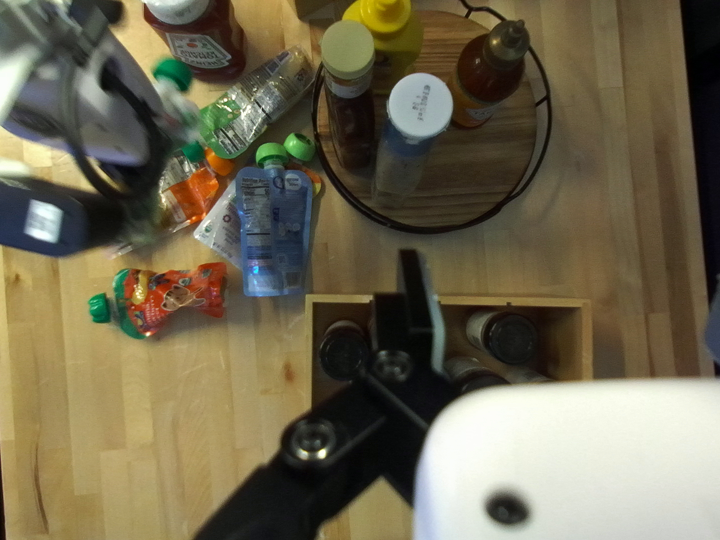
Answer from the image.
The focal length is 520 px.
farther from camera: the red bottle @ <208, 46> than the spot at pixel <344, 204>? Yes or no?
no
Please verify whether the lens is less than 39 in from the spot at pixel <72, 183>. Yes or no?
yes
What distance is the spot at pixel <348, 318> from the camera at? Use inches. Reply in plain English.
From the look of it, the spot at pixel <348, 318> is 21.4 in from the camera.
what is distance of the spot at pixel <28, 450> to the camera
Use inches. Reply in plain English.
In this image, the depth of the spot at pixel <28, 450> is roughly 21.6 in.
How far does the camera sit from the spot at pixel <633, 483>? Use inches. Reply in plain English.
Measured from the camera, the spot at pixel <633, 483> is 2.8 in away.
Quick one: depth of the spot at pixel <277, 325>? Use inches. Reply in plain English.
The camera sees the spot at pixel <277, 325> at a depth of 21.9 in.
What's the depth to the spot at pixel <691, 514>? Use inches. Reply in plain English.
The spot at pixel <691, 514> appears at a camera distance of 2.6 in.
